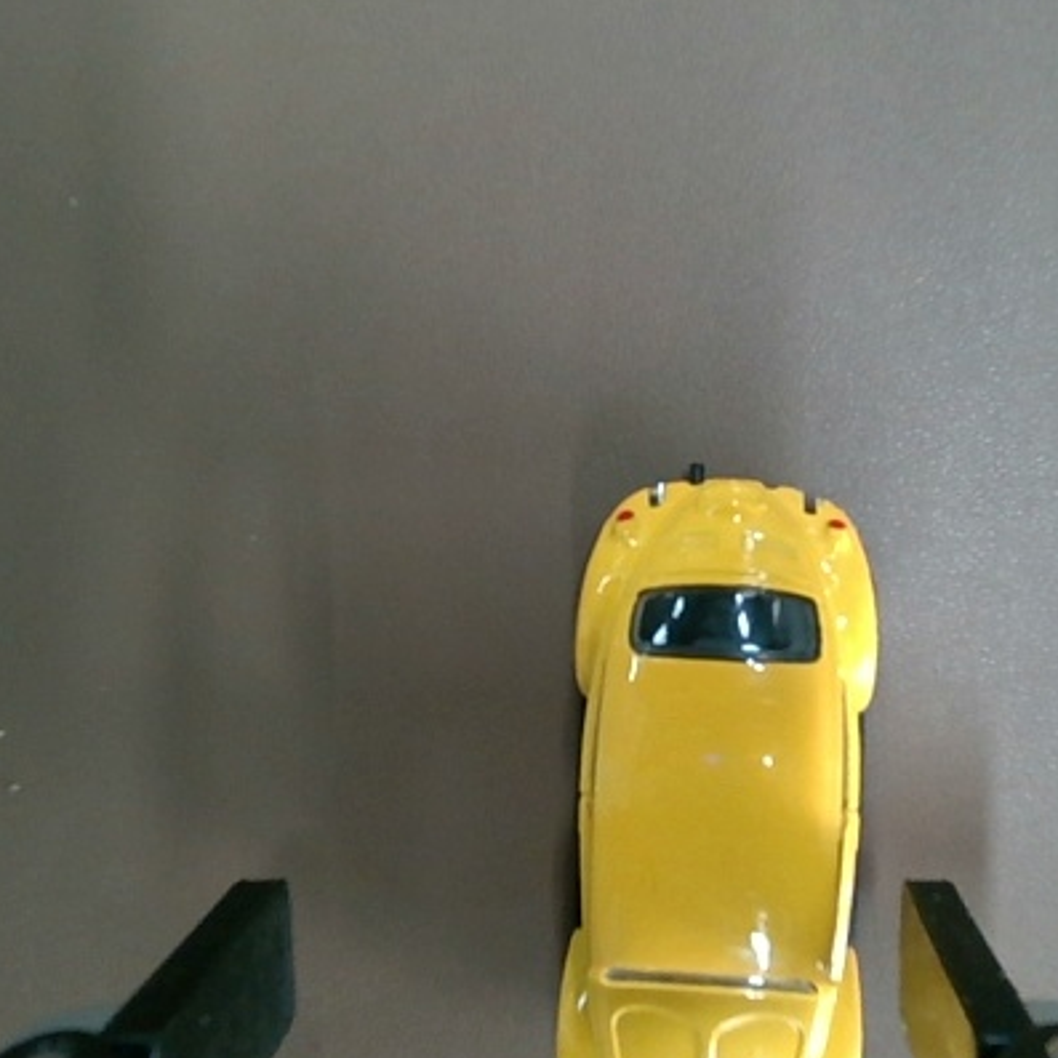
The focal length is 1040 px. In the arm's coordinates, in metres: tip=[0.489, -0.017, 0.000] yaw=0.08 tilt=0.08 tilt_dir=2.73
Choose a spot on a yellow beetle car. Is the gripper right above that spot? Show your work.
Yellow beetle car: at (718, 888)
Spot straight below the gripper: (599, 900)
Offset right in the image ≈ 0.020 m
Offset up in the image ≈ 0.012 m
Image right, in the arm's axes = (cos(yaw), sin(yaw)) = (cos(0.08), sin(0.08)) = (0.997, 0.080)
Image up, in the arm's axes = (-sin(yaw), cos(yaw)) = (-0.080, 0.997)
Move = offset right × image right + offset up × image up = 0.020 × (0.997, 0.080) + 0.012 × (-0.080, 0.997) = (0.019, 0.014) m
New position = tip + move = (0.489, -0.017) + (0.019, 0.014) = (0.508, -0.003) m
Length of the move = √(0.019² + 0.014²) = 0.024 m
Lined up (within 0.02 m)? 0.024 ≥ 0.02, so no
